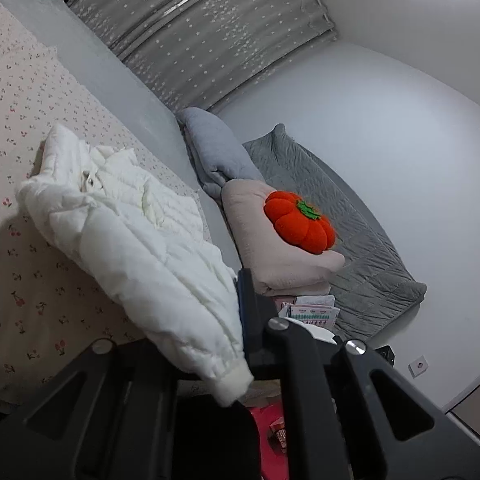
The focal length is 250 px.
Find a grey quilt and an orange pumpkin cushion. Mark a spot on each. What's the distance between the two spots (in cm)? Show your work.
Grey quilt: at (373, 289), depth ≈ 108.0 cm
Orange pumpkin cushion: at (296, 221), depth ≈ 102.2 cm
Difference in the image plane ≈ 57.0 cm
Depth difference = 108.0 − 102.2 = 5.8 cm
Straight-line distance = √(difference in the image plane² + depth difference²) = √(57.0² + 5.8²) = 57.3 cm
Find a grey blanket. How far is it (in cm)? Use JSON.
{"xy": [221, 160], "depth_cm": 116.5}
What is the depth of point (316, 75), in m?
2.290
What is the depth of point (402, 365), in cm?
82.6
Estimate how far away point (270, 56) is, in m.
2.470
